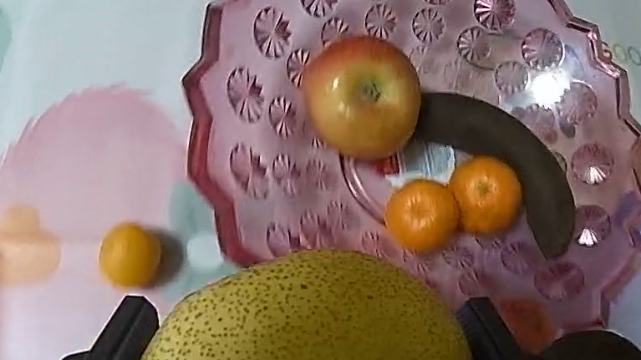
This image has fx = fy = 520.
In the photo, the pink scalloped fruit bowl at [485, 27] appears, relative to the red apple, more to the right.
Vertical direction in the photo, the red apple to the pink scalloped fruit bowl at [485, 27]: up.
